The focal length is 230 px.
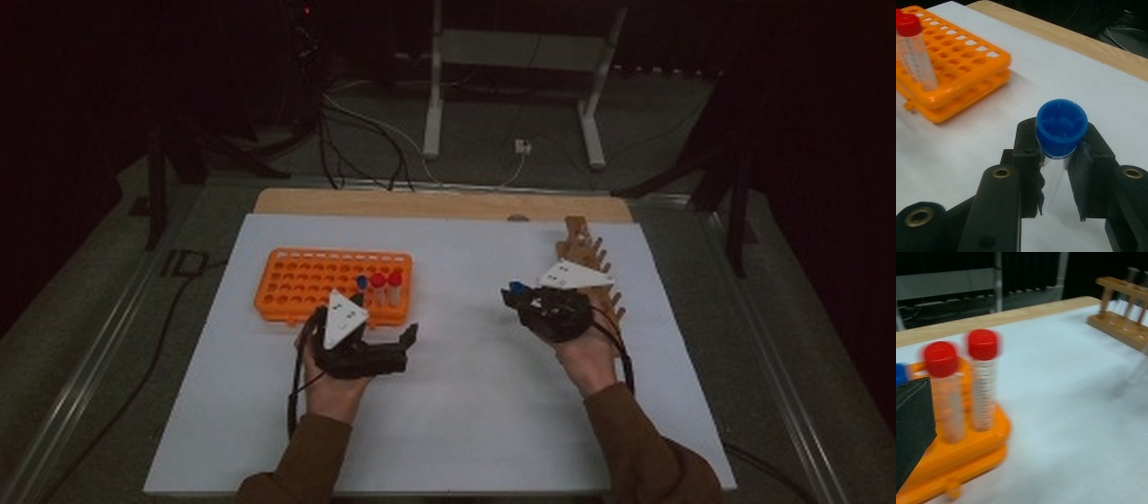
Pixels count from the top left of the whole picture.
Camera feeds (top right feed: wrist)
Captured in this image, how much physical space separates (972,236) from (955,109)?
0.761 ft

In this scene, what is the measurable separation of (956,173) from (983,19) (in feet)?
1.17

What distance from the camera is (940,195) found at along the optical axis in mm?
215

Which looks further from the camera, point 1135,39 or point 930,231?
point 1135,39

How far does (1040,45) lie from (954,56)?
0.17 m

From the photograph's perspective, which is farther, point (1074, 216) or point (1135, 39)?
point (1135, 39)

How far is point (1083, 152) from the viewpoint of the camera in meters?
0.08

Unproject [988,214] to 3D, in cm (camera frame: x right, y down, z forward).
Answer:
(-0.8, 2.1, 5.4)

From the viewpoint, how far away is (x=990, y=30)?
43.2 centimetres

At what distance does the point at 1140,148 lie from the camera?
243mm

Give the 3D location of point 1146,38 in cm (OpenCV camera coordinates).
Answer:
(92.3, -65.0, 164.3)

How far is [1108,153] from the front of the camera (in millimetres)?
73

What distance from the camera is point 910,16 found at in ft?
0.63

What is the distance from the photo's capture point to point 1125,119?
0.896 ft

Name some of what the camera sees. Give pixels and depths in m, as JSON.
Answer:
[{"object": "blue-capped tube", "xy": [1061, 126], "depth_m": 0.090}]

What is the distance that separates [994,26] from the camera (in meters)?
0.44

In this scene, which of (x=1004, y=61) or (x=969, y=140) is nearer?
(x=969, y=140)

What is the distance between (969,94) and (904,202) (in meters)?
0.13
